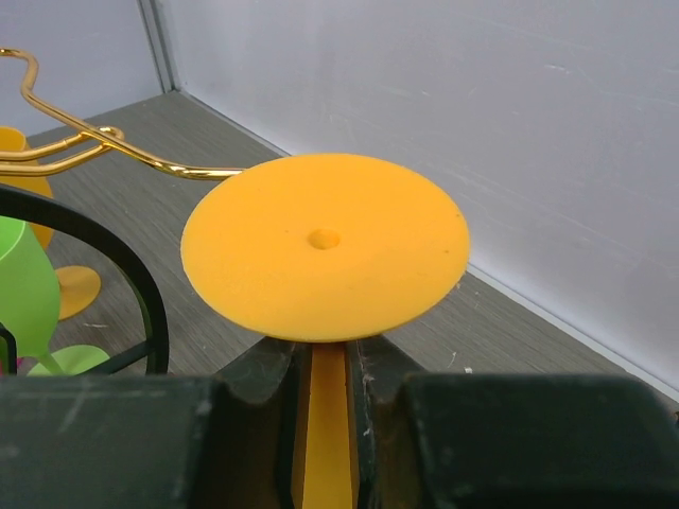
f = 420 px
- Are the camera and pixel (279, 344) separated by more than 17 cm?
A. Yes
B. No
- B. No
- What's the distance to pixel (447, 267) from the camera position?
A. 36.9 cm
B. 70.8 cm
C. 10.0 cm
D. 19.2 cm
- C. 10.0 cm
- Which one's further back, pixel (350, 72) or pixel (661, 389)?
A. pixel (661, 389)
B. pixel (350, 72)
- B. pixel (350, 72)
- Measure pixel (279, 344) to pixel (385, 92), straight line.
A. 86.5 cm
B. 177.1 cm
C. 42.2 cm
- C. 42.2 cm
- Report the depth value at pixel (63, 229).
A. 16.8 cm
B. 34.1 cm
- A. 16.8 cm
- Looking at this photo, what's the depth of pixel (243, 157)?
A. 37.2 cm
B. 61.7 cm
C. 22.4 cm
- B. 61.7 cm
